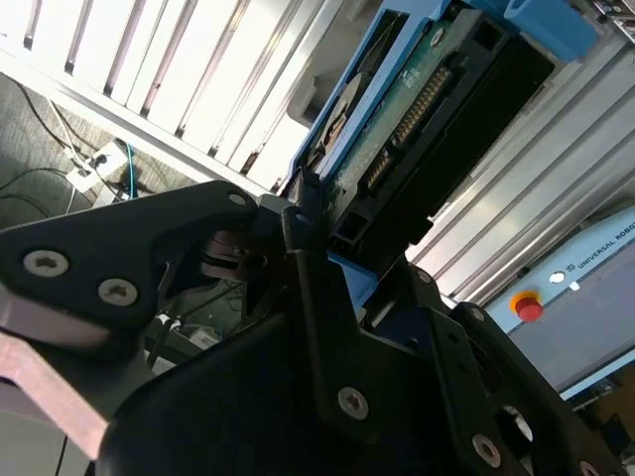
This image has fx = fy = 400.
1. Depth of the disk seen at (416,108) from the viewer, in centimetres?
10.8 centimetres
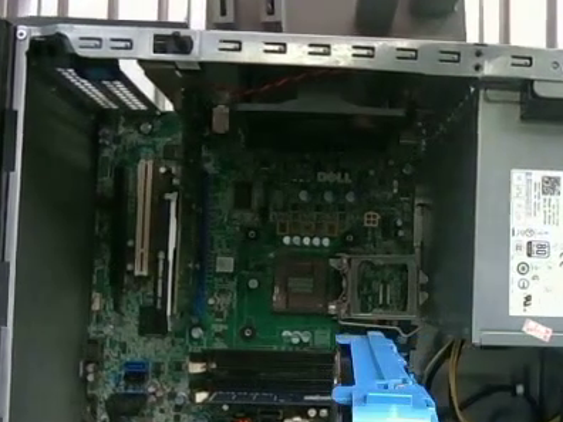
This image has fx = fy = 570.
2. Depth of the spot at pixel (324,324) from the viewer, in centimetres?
42.5 centimetres
